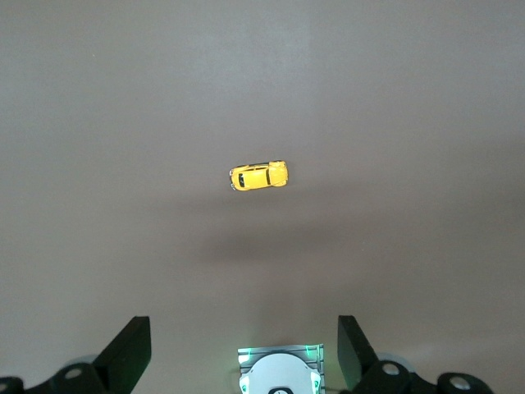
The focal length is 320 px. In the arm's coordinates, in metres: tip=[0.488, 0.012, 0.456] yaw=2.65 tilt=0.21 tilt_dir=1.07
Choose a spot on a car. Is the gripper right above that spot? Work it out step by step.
Car: pixel (258, 176)
Spot straight below the gripper: (259, 160)
Gap right in the picture ≈ -0.001 m
Gap up in the picture ≈ -0.021 m
Picture right, in the arm's axes = (cos(yaw), sin(yaw)) = (cos(2.65), sin(2.65)) = (-0.882, 0.472)
Picture up, in the arm's axes = (-sin(yaw), cos(yaw)) = (-0.472, -0.882)
Move = gap right × picture right + gap up × picture up = -0.001 × (-0.882, 0.472) + (-0.021) × (-0.472, -0.882) = (0.011, 0.018) m
Target = tip + move = (0.488, 0.012) + (0.011, 0.018) = (0.499, 0.030) m
Distance to move = √(0.011² + 0.018²) = 0.021 m
Lined up (within 0.02 m)? 0.021 ≥ 0.02, so no
